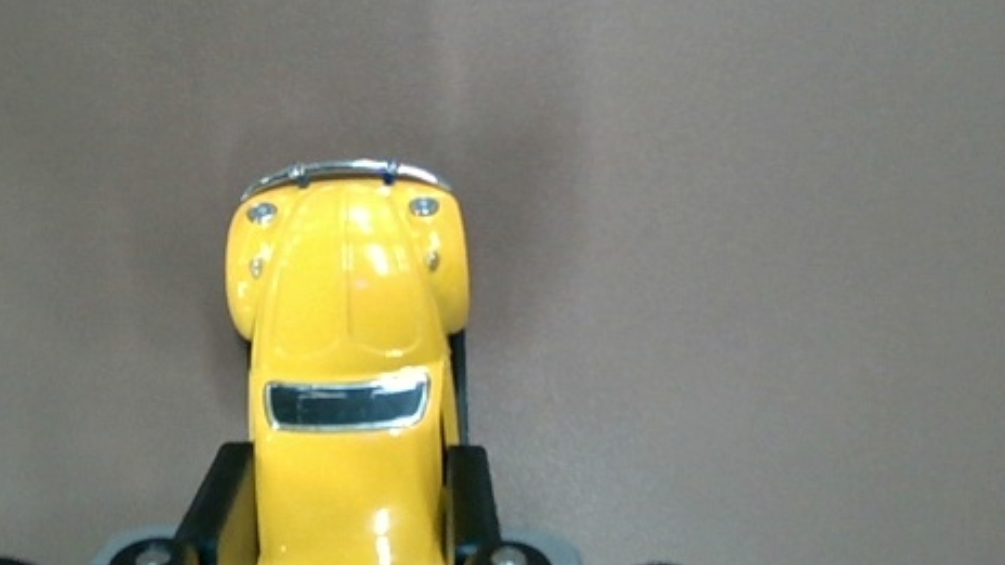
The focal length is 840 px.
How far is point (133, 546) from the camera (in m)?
0.121
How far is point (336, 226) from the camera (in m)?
0.152
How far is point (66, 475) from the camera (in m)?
0.180
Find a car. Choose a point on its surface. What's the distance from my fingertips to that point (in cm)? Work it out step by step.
Where the fingertips would meet: at (357, 494), depth ≈ 16.4 cm
Car: at (349, 425), depth ≈ 14.7 cm
Forward = object depth − fingertip depth = 14.7 − 16.4 = -1.7 cm
Right of the fingertips ≈ 0.0 cm
Down from the fingertips ≈ -1.8 cm
Straight-line distance = √(forward² + right² + down²) = √((-1.7)² + 0.0² + (-1.8)²) = 2.5 cm
